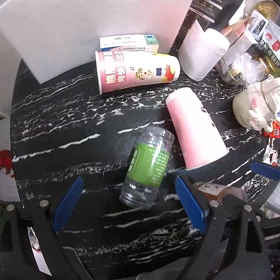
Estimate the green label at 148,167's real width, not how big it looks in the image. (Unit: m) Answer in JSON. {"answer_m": 0.054}
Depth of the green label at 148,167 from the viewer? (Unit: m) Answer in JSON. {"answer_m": 0.190}
